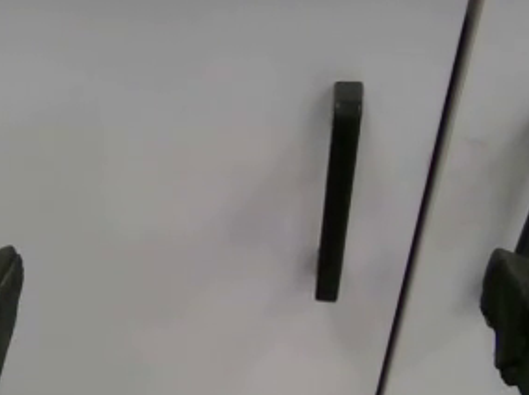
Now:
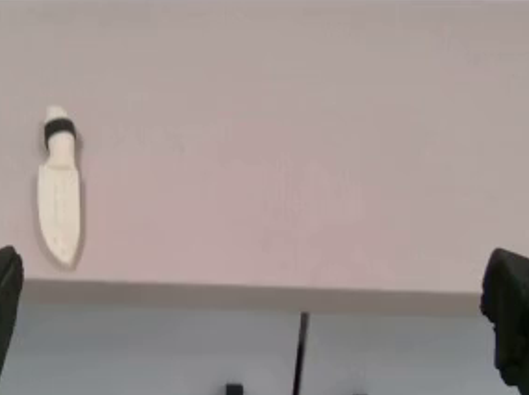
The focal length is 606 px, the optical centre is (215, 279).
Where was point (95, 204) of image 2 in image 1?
out of view
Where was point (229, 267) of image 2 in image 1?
out of view
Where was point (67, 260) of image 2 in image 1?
out of view
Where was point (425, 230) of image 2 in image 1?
out of view
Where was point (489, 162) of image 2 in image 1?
out of view
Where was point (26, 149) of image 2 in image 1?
out of view
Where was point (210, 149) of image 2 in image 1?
out of view
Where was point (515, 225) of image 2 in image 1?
out of view
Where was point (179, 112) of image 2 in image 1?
out of view
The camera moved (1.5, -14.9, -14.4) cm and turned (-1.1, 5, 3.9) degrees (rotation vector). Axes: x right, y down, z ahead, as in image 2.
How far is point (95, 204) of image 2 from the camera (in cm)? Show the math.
Same point in image 1: out of view, so can't triangulate
Estimated depth ≈ 37.1 cm
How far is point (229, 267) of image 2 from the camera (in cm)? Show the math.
Same point in image 1: out of view, so can't triangulate
Estimated depth ≈ 32.5 cm
